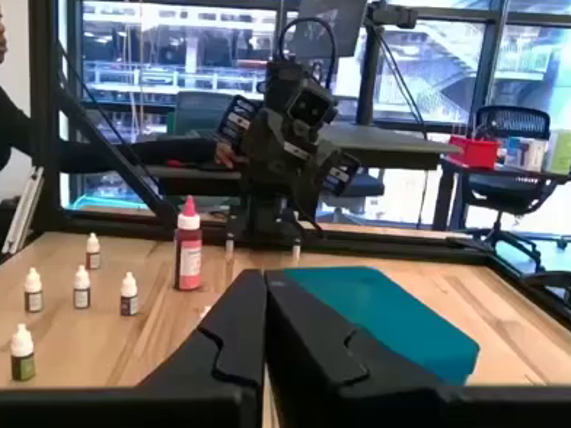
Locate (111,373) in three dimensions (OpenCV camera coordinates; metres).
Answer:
(-0.156, 0.143, 0.407)

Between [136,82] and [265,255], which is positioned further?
[136,82]

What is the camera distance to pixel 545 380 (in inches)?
19.40

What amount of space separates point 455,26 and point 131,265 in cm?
340.6

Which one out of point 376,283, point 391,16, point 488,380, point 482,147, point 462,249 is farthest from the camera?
point 482,147

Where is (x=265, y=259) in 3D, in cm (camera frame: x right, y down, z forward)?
(-3.2, 7.0, 72.5)

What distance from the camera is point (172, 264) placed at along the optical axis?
663 millimetres

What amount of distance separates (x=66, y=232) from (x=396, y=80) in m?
3.01

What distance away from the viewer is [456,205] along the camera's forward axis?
11.077 feet

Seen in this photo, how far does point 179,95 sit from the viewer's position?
3184 millimetres

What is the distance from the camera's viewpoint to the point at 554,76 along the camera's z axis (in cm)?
349.4

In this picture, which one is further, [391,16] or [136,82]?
[136,82]

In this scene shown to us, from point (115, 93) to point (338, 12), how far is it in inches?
103.98

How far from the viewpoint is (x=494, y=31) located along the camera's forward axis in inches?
135.49

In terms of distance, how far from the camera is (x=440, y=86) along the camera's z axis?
11.529 feet

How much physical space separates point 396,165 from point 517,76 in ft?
9.26

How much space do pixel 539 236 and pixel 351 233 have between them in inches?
128.00

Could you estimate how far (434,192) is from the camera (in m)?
3.42

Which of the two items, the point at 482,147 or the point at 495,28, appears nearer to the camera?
the point at 482,147

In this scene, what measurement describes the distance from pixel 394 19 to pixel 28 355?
4.322 ft

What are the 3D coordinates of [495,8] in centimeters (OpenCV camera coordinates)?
(142.9, -142.0, 342.8)

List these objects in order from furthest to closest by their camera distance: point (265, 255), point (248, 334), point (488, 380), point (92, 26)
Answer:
point (92, 26), point (265, 255), point (488, 380), point (248, 334)

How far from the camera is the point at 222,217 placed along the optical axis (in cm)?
88.5
